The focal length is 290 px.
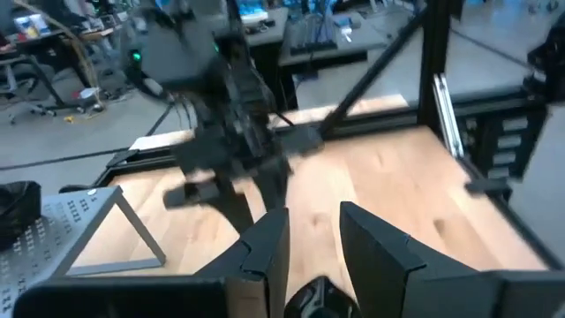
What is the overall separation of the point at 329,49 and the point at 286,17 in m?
0.32

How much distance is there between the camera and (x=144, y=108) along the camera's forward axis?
356.4cm

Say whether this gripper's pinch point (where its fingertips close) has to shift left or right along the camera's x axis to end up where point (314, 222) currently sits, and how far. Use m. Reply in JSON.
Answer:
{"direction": "right", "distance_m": 0.037}

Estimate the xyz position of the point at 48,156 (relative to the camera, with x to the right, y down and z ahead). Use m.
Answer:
(-2.399, -0.050, 2.865)

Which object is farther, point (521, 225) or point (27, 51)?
point (27, 51)

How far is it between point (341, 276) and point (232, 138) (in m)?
0.23

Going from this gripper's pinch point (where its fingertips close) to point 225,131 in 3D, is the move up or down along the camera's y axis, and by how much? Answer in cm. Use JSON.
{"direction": "up", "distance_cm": 4.5}

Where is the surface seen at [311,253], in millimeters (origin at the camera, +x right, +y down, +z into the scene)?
(37, 130, 402)

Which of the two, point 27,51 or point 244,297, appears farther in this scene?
point 27,51

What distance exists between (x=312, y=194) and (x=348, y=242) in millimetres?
410

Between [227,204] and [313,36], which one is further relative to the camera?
[313,36]

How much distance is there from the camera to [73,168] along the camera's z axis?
2.57 m

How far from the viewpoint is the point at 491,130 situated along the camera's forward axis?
596 millimetres

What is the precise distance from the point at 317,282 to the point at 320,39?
0.89m

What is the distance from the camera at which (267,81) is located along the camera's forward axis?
3.291 feet

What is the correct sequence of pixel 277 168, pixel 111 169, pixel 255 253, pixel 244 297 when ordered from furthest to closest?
pixel 111 169
pixel 277 168
pixel 255 253
pixel 244 297

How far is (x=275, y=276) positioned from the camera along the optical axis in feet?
0.23

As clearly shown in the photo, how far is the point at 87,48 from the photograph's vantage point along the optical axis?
12.960 ft

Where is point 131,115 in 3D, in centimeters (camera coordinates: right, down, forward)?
(-184.3, -56.0, 343.0)

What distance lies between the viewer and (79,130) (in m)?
3.32

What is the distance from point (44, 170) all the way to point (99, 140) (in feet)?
1.76

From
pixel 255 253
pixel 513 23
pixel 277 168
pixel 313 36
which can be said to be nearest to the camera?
pixel 255 253

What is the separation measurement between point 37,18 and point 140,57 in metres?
4.54

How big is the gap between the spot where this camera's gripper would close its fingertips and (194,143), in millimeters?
163

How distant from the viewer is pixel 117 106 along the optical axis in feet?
12.50

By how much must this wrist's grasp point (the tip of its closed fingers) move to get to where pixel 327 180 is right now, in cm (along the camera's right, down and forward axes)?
(6.8, 1.6, 41.4)

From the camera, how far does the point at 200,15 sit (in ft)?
0.79
